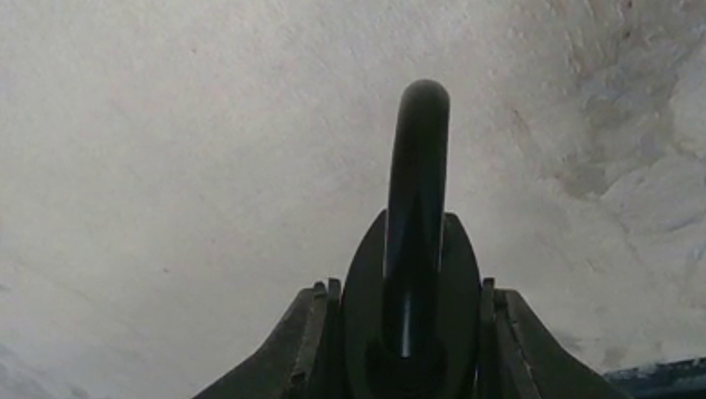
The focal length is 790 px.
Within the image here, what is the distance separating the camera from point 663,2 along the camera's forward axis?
0.541 feet

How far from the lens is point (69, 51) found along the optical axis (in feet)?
0.798

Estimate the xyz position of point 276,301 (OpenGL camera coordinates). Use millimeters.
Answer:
(-32, -43, -344)

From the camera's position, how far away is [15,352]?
20.32 inches

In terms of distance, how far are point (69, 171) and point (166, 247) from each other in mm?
51

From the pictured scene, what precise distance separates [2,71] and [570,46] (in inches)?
7.20

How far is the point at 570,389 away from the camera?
9.1 cm

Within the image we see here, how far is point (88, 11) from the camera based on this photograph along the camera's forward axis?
22.5cm

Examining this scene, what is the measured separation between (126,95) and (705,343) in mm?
215

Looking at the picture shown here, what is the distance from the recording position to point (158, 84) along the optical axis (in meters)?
0.244

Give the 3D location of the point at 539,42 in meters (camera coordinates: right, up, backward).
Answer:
(0.045, 0.038, -0.185)

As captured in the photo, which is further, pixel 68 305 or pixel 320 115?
pixel 68 305

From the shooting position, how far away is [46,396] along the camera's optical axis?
1.903 feet

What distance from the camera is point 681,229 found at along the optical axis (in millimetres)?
226

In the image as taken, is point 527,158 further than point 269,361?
Yes

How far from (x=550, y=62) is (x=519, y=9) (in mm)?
18

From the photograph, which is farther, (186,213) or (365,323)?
(186,213)

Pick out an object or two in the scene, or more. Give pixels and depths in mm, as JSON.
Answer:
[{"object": "black padlock", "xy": [412, 276], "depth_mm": 123}]
